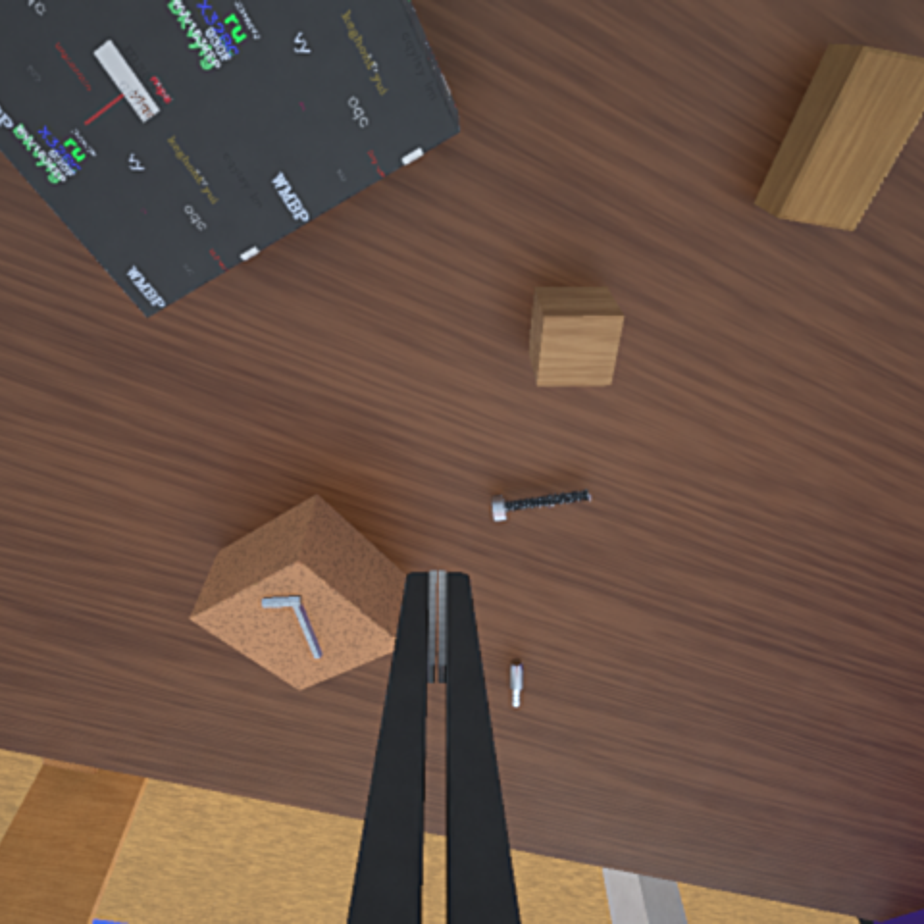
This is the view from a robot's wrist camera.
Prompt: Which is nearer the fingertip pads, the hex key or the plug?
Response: the hex key

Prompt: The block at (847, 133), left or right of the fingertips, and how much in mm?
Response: 144 mm to the right

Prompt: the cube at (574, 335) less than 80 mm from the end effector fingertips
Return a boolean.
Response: false

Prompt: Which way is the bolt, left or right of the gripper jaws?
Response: right

